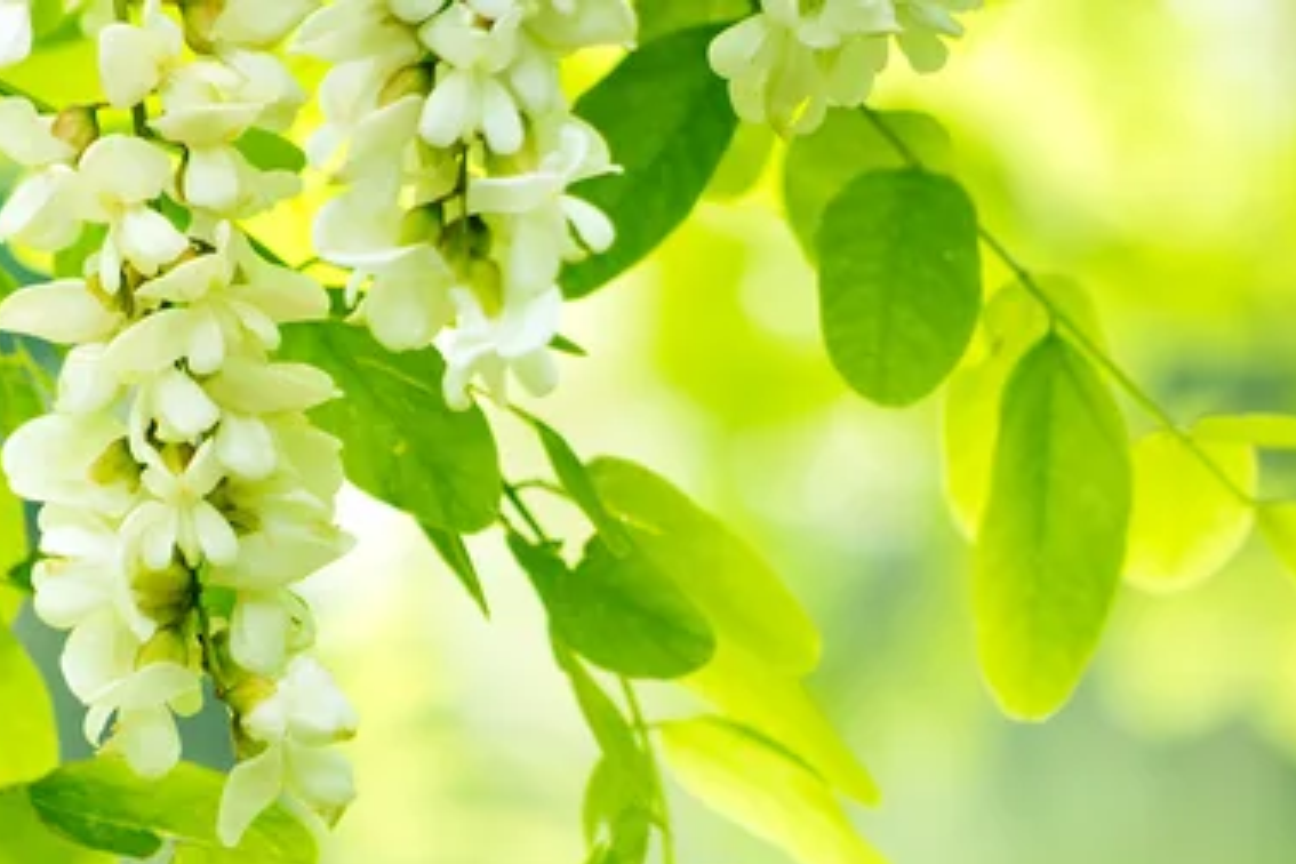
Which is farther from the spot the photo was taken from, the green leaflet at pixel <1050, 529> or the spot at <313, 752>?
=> the green leaflet at pixel <1050, 529>
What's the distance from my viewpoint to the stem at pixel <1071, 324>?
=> roughly 0.418 m
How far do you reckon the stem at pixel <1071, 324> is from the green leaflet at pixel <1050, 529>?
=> roughly 0.023 m
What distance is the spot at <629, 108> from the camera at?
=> roughly 0.388 m
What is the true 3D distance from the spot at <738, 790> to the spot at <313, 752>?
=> roughly 0.127 m
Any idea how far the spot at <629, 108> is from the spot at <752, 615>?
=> roughly 0.066 m
